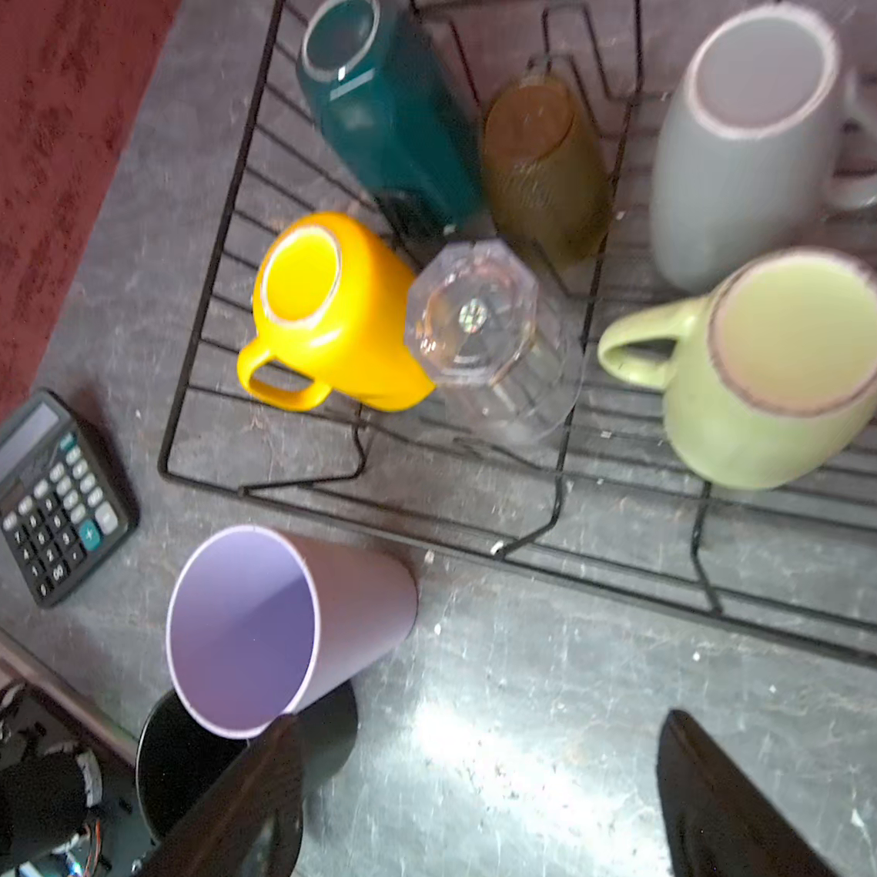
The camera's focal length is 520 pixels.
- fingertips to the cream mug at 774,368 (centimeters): 15.4
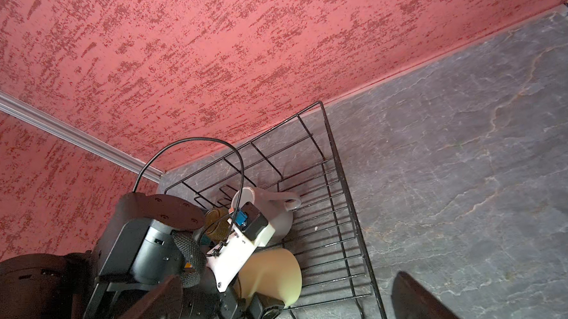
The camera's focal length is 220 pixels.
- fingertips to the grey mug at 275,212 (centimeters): 28.6
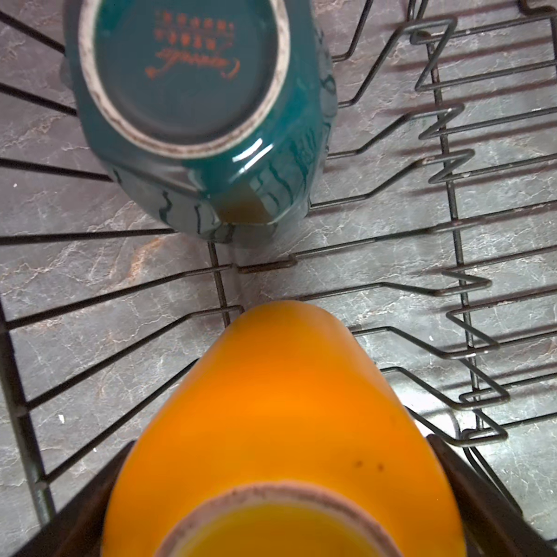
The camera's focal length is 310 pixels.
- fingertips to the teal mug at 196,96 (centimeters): 9.3
